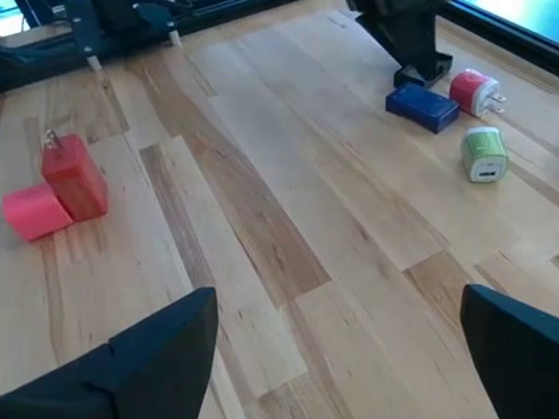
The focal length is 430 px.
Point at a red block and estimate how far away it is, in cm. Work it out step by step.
Pixel: (32, 210)
Edges: (8, 221), (58, 202)
Apparent size = sqrt((58 - 8)**2 + (221 - 202)**2) = 53 px
True size ~ 4.0 cm
Depth = focal length * true size / apparent size = 430 * 4.0 / 53 = 32.5 cm
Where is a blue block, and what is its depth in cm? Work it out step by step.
Pixel: (412, 102)
Edges: (391, 92), (453, 120)
Apparent size = sqrt((453 - 391)**2 + (120 - 92)**2) = 68 px
True size ~ 6.4 cm
Depth = focal length * true size / apparent size = 430 * 6.4 / 68 = 40.5 cm
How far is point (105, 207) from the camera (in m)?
0.362
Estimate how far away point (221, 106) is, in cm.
45.6
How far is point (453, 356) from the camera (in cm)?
25.4
